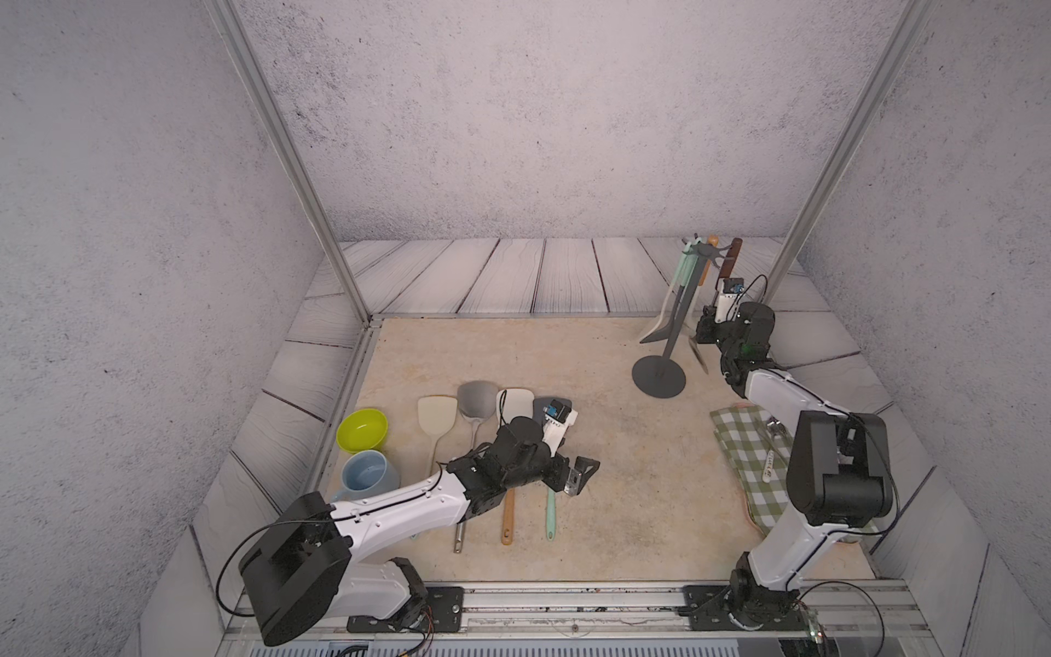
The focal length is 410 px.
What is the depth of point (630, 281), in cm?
118.0
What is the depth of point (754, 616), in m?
0.687
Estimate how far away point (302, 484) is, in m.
0.956
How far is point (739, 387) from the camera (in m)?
0.719
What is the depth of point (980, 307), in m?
0.631
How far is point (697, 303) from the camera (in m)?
0.935
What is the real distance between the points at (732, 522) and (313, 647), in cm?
81.6
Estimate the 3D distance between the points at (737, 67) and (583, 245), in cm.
48.3
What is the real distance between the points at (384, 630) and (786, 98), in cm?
126.5
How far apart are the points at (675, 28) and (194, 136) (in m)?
0.834
